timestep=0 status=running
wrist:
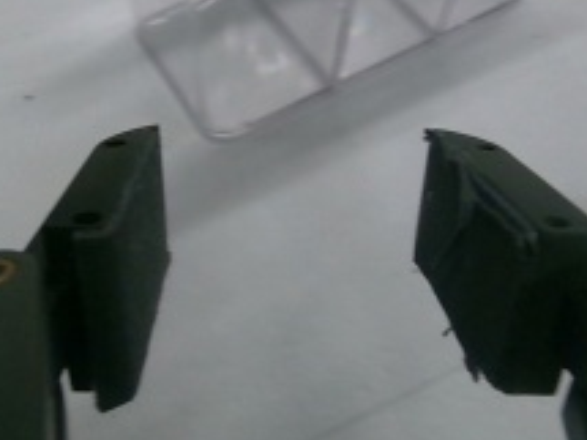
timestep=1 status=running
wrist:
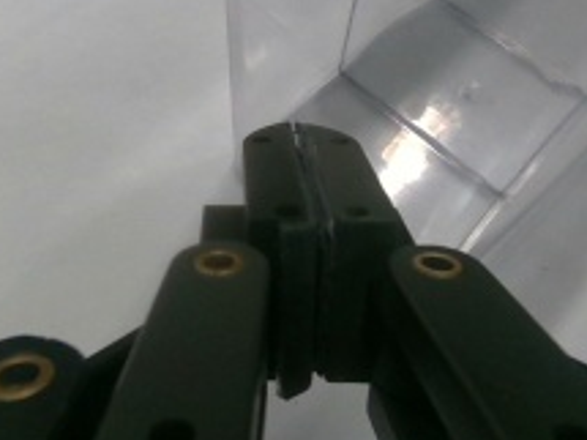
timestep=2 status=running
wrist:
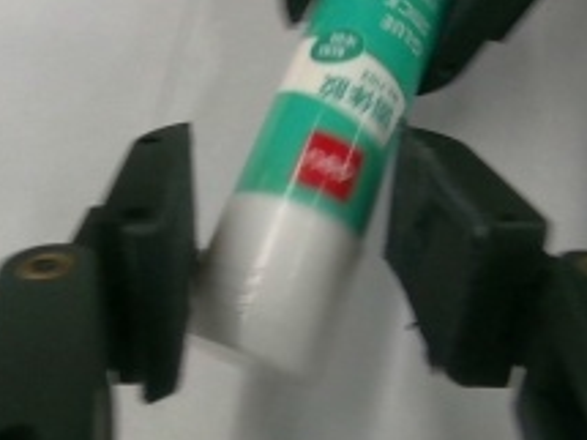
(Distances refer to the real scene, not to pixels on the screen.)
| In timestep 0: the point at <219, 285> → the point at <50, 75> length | 0.091 m |
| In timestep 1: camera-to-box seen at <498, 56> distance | 0.165 m |
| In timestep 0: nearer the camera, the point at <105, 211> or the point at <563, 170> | the point at <105, 211> |
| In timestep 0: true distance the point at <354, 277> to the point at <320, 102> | 0.059 m |
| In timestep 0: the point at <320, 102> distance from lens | 0.186 m |
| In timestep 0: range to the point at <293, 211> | 0.167 m |
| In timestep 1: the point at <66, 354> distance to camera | 0.066 m |
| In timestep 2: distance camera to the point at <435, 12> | 0.119 m |
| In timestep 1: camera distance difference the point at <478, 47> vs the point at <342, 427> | 0.044 m |
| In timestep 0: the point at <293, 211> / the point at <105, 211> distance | 0.089 m |
